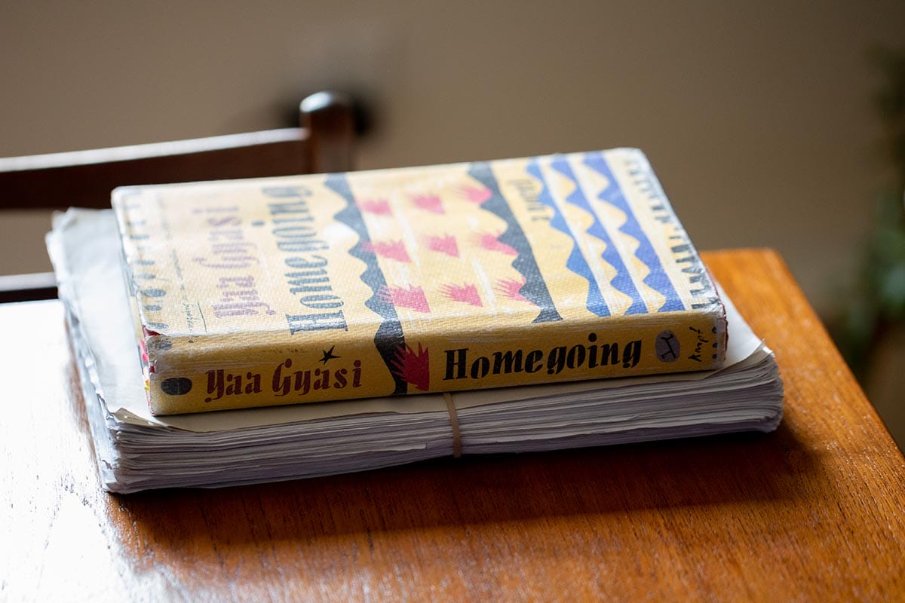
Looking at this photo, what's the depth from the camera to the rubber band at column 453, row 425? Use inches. 24.9 inches.
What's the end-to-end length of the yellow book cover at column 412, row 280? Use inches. 9.5 inches.
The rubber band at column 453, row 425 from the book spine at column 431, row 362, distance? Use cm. 2.8 centimetres.
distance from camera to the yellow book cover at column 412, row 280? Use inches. 26.1 inches.
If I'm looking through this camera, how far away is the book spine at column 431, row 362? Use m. 0.627 metres.
